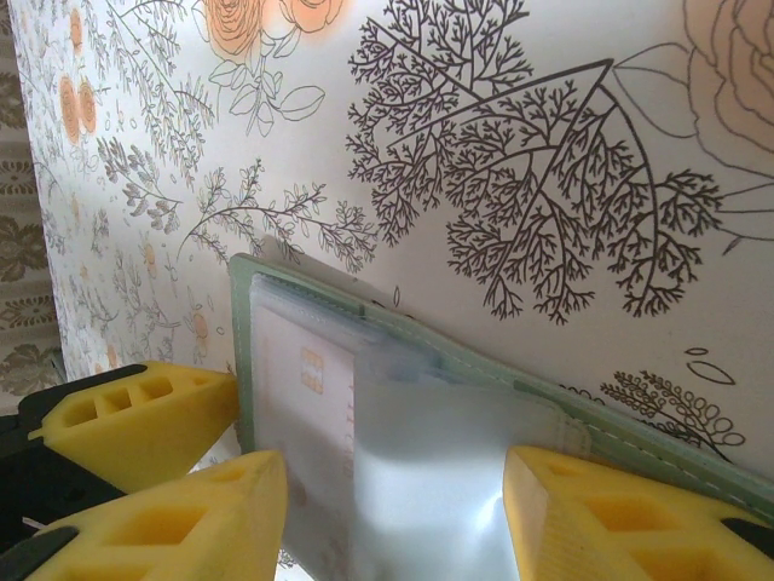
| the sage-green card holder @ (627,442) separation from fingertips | 4.2cm |
